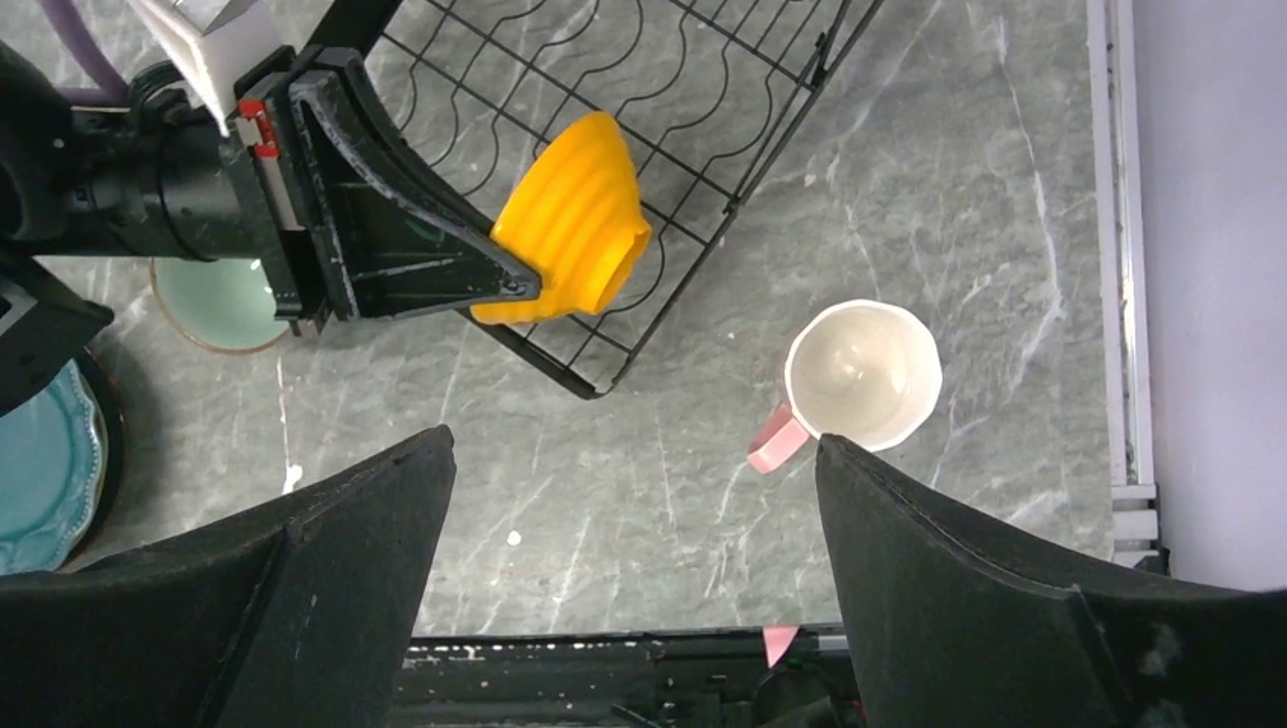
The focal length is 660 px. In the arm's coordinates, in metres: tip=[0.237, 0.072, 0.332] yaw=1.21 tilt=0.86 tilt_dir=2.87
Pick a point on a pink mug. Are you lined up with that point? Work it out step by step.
Pink mug: at (864, 370)
Spot straight below the gripper: (696, 380)
Offset right in the image: about 0.104 m
Offset up in the image: about 0.009 m
Image right, in the arm's axes = (cos(yaw), sin(yaw)) = (cos(1.21), sin(1.21)) = (0.353, 0.936)
Image up, in the arm's axes = (-sin(yaw), cos(yaw)) = (-0.936, 0.353)
Move = offset right * image right + offset up * image up = 0.104 * (0.353, 0.936) + 0.009 * (-0.936, 0.353) = (0.028, 0.101) m
New position = tip + move = (0.237, 0.072) + (0.028, 0.101) = (0.265, 0.173) m
Distance to move = sqrt(0.028^2 + 0.101^2) = 0.105 m
Lined up (within 0.02 m)? 0.105 >= 0.02, so no
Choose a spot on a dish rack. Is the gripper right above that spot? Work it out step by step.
Dish rack: at (703, 69)
Spot straight below the gripper: (696, 380)
Offset right in the image: about 0.005 m
Offset up in the image: about 0.217 m
Image right, in the arm's axes = (cos(yaw), sin(yaw)) = (cos(1.21), sin(1.21)) = (0.353, 0.936)
Image up, in the arm's axes = (-sin(yaw), cos(yaw)) = (-0.936, 0.353)
Move = offset right * image right + offset up * image up = 0.005 * (0.353, 0.936) + 0.217 * (-0.936, 0.353) = (-0.201, 0.081) m
New position = tip + move = (0.237, 0.072) + (-0.201, 0.081) = (0.036, 0.153) m
Distance to move = sqrt((-0.201)^2 + 0.081^2) = 0.217 m
Lined up (within 0.02 m)? 0.217 >= 0.02, so no
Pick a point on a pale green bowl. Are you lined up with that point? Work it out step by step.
Pale green bowl: at (211, 294)
Spot straight below the gripper: (696, 380)
Offset right in the image: about -0.335 m
Offset up in the image: about 0.058 m
Image right, in the arm's axes = (cos(yaw), sin(yaw)) = (cos(1.21), sin(1.21)) = (0.353, 0.936)
Image up, in the arm's axes = (-sin(yaw), cos(yaw)) = (-0.936, 0.353)
Move = offset right * image right + offset up * image up = -0.335 * (0.353, 0.936) + 0.058 * (-0.936, 0.353) = (-0.173, -0.293) m
New position = tip + move = (0.237, 0.072) + (-0.173, -0.293) = (0.064, -0.221) m
Distance to move = sqrt((-0.173)^2 + (-0.293)^2) = 0.340 m
Lined up (within 0.02 m)? 0.340 >= 0.02, so no
